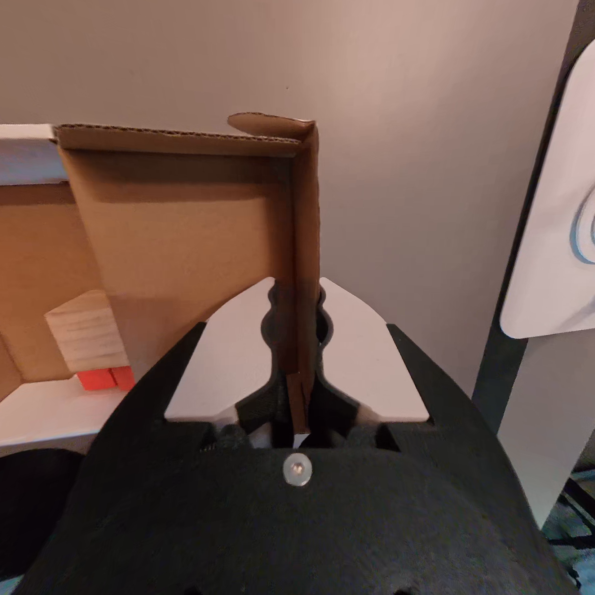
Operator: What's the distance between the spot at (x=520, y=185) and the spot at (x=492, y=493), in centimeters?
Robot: 22.8 cm.
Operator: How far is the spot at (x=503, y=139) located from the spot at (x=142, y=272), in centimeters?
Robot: 24.7 cm.
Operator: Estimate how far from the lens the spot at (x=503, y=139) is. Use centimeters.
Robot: 17.5 cm.
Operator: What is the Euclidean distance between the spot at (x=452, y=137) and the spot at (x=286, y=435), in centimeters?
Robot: 22.4 cm.
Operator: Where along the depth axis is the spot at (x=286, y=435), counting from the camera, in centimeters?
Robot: 15.1 cm.
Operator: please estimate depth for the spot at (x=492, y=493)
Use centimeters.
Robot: 5.0 cm.
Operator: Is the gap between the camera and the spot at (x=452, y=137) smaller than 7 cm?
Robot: No.
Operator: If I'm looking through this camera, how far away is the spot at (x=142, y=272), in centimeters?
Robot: 12.1 cm.
